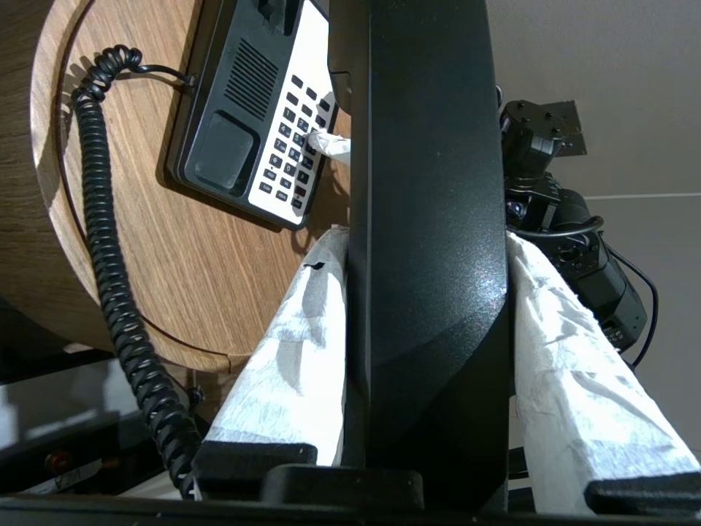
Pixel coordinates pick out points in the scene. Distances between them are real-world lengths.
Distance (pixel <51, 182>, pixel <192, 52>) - 15.9 centimetres
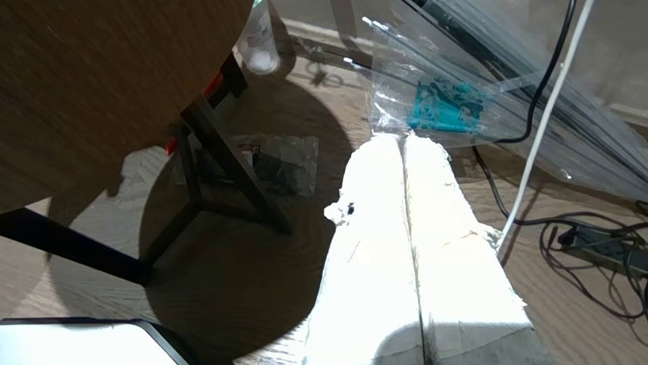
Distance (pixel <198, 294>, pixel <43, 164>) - 47.8 centimetres
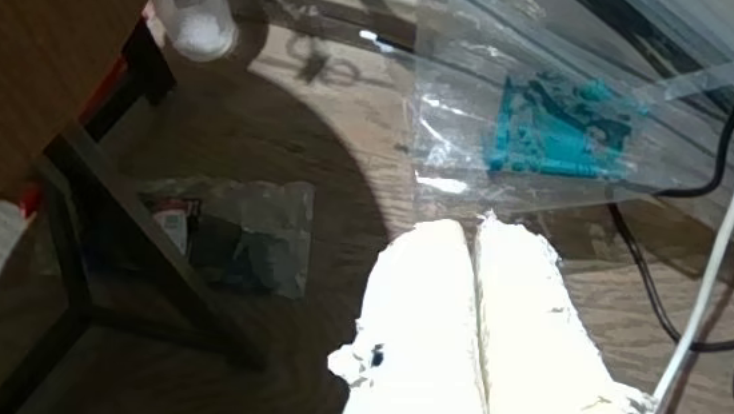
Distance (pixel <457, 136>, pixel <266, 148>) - 21.6 centimetres
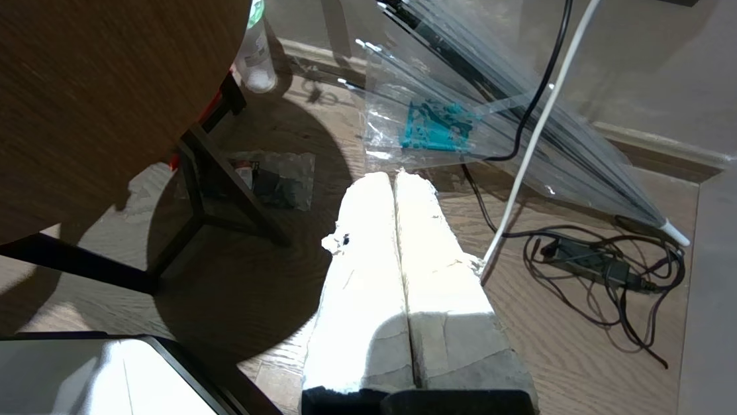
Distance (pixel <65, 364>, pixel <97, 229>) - 38.1 centimetres
